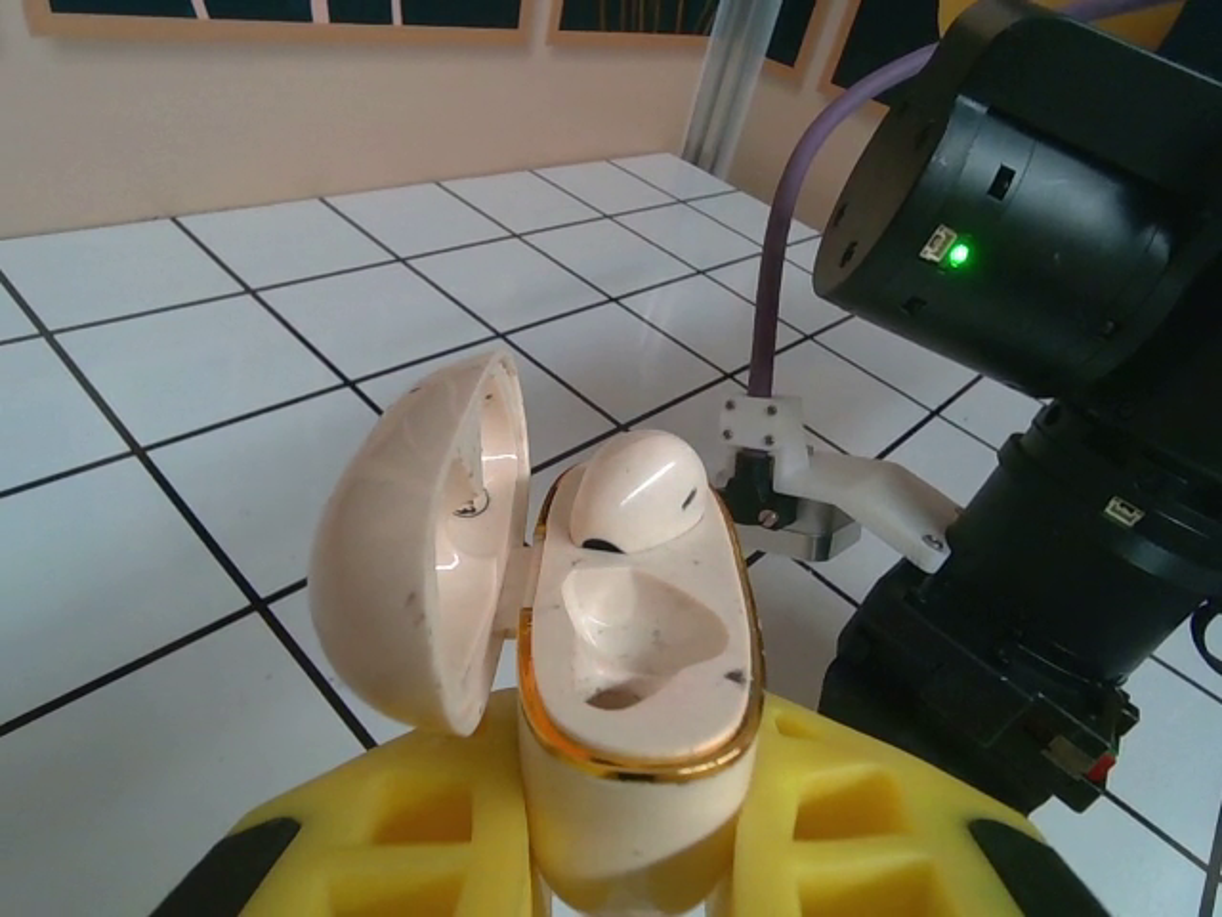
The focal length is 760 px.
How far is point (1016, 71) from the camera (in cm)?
13.8
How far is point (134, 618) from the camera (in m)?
0.26
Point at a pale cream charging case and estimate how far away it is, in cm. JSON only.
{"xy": [631, 612], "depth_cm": 7.5}
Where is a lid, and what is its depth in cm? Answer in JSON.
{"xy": [417, 543], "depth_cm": 5.8}
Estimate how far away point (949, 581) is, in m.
0.20
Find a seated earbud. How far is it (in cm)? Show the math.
Location: (642, 495)
Opposite edges: (579, 485), (704, 499)
Apparent span = sqrt((704 - 579)^2 + (499 - 485)^2) = 126 px
Actual span: about 1.4 cm
Distance from the camera = focal length * actual span / apparent span = 760 * 1.4 / 126 = 8.4 cm
